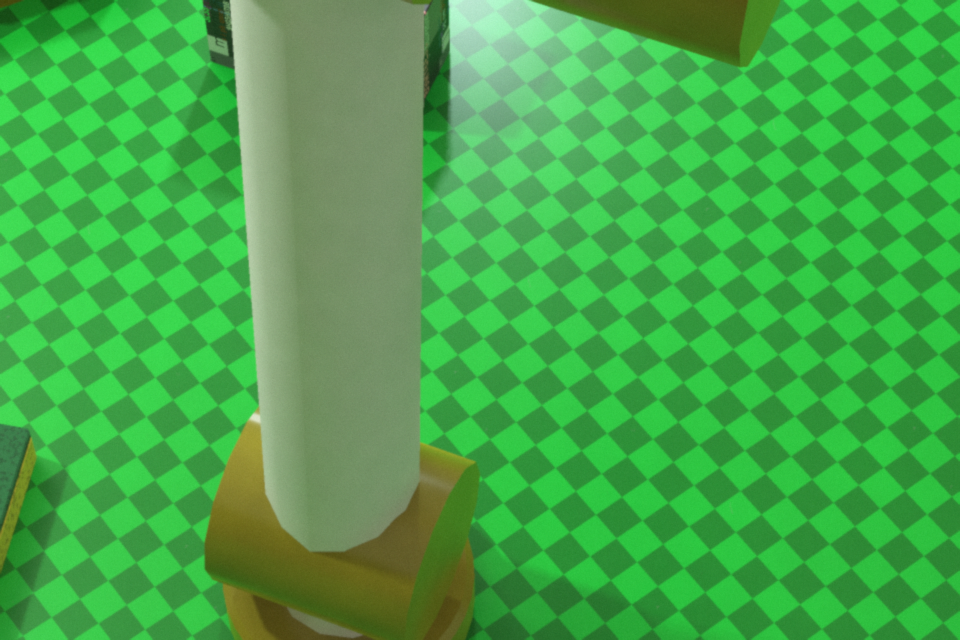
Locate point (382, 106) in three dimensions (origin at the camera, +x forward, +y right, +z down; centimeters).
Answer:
(118.4, -3.9, -8.6)

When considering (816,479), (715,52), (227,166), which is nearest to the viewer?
(715,52)

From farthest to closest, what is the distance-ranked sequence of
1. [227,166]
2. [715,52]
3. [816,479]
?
1. [227,166]
2. [816,479]
3. [715,52]

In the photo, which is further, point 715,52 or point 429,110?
point 429,110

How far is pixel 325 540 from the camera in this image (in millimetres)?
1453

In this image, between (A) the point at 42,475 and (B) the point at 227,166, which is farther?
(B) the point at 227,166

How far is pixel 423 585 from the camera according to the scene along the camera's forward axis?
4.842ft

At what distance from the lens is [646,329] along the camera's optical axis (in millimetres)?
1678

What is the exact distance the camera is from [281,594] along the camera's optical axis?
1.488 metres

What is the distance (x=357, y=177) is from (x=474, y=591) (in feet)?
1.374

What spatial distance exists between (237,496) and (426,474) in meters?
0.095

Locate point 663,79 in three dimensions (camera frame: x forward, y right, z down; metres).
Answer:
(1.769, 0.111, -0.145)

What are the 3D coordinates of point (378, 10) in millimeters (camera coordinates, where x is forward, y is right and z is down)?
(1134, -39, -120)

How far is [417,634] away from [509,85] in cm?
40.4

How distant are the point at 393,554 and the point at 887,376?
1.160 feet

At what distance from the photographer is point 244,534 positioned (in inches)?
57.99

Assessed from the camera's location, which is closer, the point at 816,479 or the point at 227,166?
the point at 816,479

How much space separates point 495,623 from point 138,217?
0.335 meters

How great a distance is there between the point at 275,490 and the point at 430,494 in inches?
3.08

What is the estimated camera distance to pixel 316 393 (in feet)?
4.413

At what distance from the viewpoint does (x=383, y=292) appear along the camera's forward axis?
1.290m

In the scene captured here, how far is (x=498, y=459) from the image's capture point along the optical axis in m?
1.635

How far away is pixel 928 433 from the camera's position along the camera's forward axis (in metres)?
1.642
